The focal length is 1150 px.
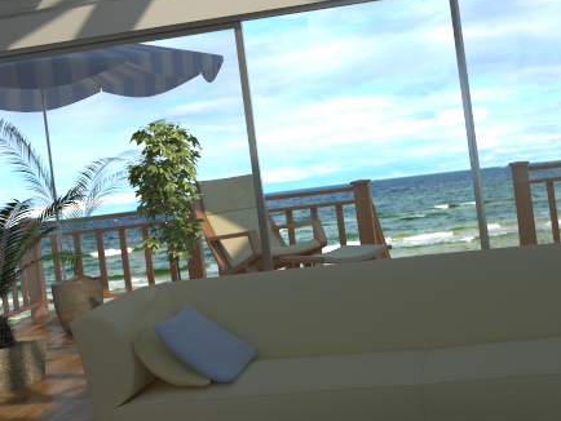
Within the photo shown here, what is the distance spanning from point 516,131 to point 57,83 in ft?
9.49

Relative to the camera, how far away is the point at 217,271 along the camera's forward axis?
724cm

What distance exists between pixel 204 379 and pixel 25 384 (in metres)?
2.64

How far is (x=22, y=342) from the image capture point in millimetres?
6588

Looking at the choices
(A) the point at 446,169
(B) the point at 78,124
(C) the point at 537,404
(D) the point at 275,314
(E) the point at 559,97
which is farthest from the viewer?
(A) the point at 446,169

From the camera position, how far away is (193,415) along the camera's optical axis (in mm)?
3997

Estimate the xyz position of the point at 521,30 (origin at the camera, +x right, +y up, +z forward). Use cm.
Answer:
(141, 106, 677)

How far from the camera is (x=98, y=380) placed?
4.09 meters

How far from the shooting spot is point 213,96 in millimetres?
7163

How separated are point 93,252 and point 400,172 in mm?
6717

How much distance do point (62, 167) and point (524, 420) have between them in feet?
14.1

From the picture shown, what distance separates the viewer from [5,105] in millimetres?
7400

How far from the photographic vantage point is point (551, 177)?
6810mm

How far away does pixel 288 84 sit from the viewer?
13504 mm

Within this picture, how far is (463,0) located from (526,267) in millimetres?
2751

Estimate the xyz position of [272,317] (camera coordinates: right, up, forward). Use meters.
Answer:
(-0.04, -0.42, 4.60)

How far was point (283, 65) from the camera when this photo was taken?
13.5 m

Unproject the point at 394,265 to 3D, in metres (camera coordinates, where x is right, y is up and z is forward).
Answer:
(0.45, -0.22, 4.64)

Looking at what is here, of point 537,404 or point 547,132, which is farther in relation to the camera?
point 547,132

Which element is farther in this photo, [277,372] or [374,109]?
[374,109]

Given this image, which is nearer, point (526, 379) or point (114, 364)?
point (526, 379)

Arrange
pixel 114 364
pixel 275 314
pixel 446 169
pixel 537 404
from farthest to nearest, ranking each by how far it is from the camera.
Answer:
1. pixel 446 169
2. pixel 275 314
3. pixel 114 364
4. pixel 537 404

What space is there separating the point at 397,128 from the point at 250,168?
656 cm
